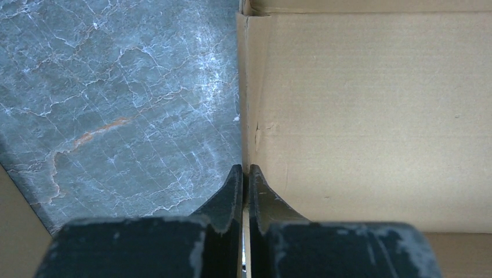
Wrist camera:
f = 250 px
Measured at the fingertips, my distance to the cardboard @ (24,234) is nine inches.
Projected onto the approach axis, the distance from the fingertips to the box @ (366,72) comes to two inches.
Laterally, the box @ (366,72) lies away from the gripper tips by three inches to the right.
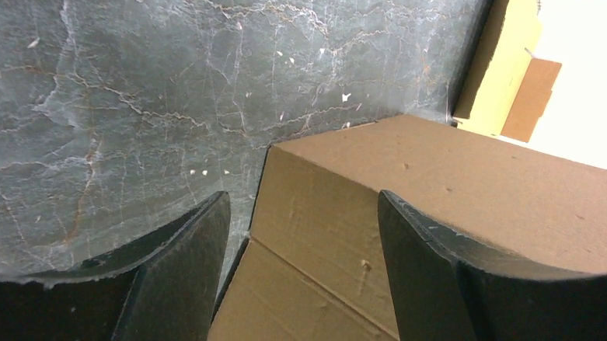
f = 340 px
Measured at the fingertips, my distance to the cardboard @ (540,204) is five inches.
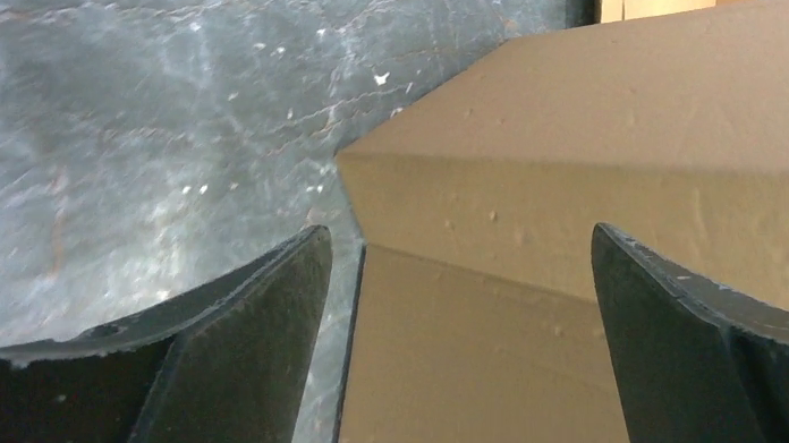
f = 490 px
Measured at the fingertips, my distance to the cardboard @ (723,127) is four inches.
